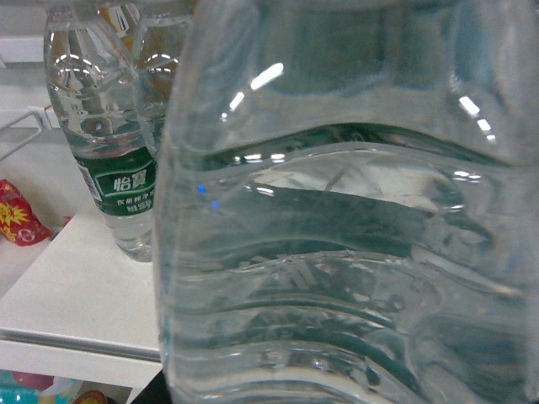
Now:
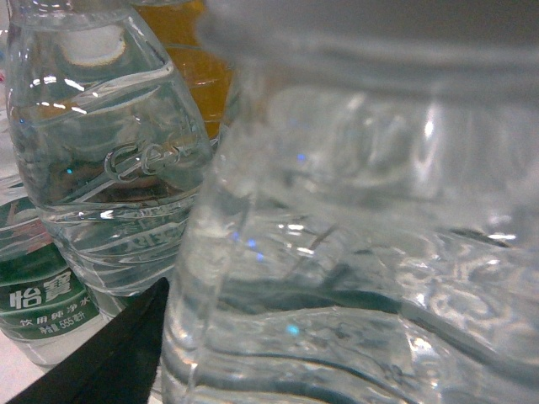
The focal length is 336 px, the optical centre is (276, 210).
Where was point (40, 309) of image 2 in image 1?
[128, 193]
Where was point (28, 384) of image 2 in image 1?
[109, 262]
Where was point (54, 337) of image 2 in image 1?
[134, 215]
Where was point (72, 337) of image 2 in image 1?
[143, 217]
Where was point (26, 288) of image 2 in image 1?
[123, 176]
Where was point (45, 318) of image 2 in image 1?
[130, 200]
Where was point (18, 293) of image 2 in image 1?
[119, 179]
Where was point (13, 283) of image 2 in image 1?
[117, 172]
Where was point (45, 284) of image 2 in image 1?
[132, 176]
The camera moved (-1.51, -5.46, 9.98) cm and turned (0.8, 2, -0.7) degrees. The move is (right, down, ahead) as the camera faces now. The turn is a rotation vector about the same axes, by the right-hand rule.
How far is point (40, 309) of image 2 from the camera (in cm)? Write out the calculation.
In image 1: (128, 193)
Lens distortion: small
Corrected for the turn = (128, 193) rotated by (-0.8, -2, 0.7) degrees = (114, 196)
Shift in y = 196 - 309 = -113 px
Pixels from centre = 196 - 210 = -14 px
Depth = (focal length · move down - pixels from centre · move ahead) / shift = (336 · (-5.46) - (-14) · 9.98) / (-113) = (-1834.56 - (-139.72)) / (-113) = -1694.84 / (-113) = 15.0 cm
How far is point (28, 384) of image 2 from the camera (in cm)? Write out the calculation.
In image 1: (109, 262)
Lens distortion: small
Corrected for the turn = (109, 262) rotated by (-0.8, -2, 0.7) degrees = (93, 266)
Shift in y = 266 - 384 = -118 px
Pixels from centre = 266 - 210 = 56 px
Depth = (focal length · move down - pixels from centre · move ahead) / shift = (336 · (-5.46) - 56 · 9.98) / (-118) = (-1834.56 - 558.88) / (-118) = -2393.44 / (-118) = 20.3 cm
